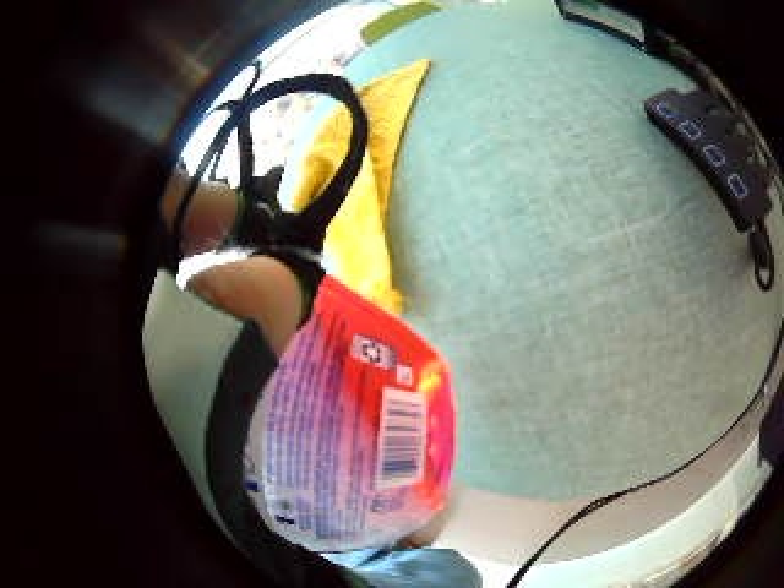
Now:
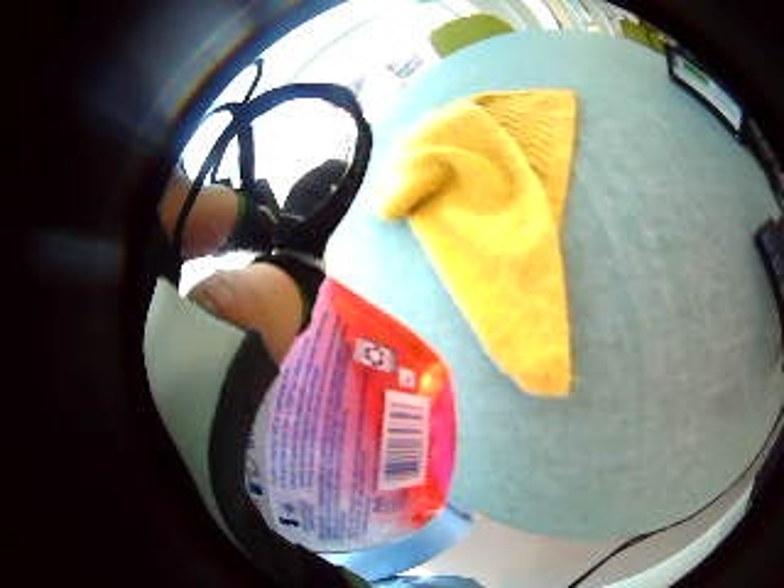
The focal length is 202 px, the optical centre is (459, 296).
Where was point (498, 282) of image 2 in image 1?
[347, 236]
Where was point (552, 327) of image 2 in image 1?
[374, 259]
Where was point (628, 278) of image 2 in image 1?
[445, 200]
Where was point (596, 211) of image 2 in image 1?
[421, 154]
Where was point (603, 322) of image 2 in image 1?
[427, 246]
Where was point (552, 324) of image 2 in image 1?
[374, 257]
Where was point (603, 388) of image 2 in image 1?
[441, 311]
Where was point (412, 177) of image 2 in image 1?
[304, 174]
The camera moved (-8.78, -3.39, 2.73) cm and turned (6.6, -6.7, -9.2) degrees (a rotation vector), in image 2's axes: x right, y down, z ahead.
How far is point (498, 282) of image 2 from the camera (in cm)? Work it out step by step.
In image 1: (347, 236)
Lens distortion: too large to triangulate
Depth ≈ 12.4 cm
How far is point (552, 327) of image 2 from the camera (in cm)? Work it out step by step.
In image 1: (374, 259)
Lens distortion: small
With the camera's turn undone = (374, 259) rotated by (-6.6, 6.7, 9.2) degrees = (406, 273)
Shift in x = 406 - 552 = -146 px
Pixels from centre = 406 - 459 = -53 px
Depth = (focal length × move right - pixels from centre × move ahead) / shift = (202 × (-8.78) - (-53) × 2.73) / (-146) = (-1773.56 - (-144.69)) / (-146) = -1628.87 / (-146) = 11.2 cm
